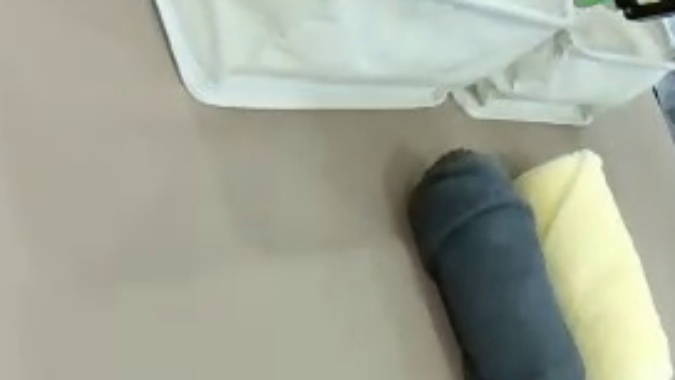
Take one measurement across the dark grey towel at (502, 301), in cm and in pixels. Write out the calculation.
Actual span ≈ 6.9 cm
Opposite edges: (450, 320), (548, 285)
Apparent span = √((548 - 450)² + (320 - 285)²) = 104 px
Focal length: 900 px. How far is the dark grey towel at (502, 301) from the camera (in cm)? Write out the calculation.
Distance = focal length · actual span / apparent span = 900 · 6.9 / 104 = 59.7 cm
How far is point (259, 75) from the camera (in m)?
0.51
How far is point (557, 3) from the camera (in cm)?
63.5
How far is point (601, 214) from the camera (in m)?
0.70
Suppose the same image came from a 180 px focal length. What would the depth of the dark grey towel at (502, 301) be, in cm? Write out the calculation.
Distance = focal length · actual span / apparent span = 180 · 6.9 / 104 = 11.9 cm
